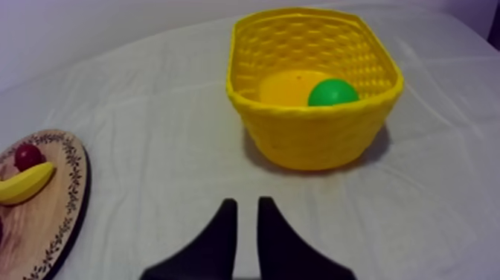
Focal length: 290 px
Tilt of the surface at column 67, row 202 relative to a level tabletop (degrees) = 10
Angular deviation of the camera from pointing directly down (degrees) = 42
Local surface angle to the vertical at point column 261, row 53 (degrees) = 9
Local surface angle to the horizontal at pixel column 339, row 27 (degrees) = 85
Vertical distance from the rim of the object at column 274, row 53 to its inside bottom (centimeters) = 10.0
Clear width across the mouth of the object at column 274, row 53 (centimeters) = 21.5
